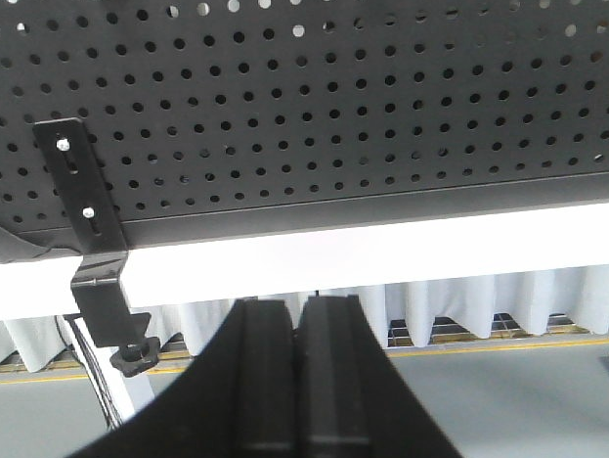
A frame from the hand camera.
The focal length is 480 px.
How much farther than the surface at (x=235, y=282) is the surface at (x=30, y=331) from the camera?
Close to 983 mm.
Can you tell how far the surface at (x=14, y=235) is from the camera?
Its depth is about 304 mm.
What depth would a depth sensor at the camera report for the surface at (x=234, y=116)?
Somewhere near 270 mm.
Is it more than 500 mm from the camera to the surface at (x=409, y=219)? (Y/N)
N
